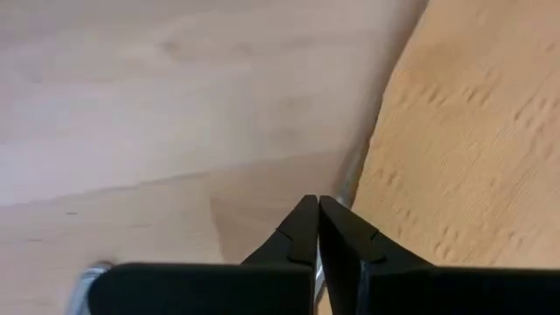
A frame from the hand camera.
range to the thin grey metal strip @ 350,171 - 13.0 cm
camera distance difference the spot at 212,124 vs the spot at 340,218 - 4.4 cm
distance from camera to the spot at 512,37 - 11.4 cm
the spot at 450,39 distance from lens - 11.4 cm
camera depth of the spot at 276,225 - 13.4 cm
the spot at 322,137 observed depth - 12.8 cm
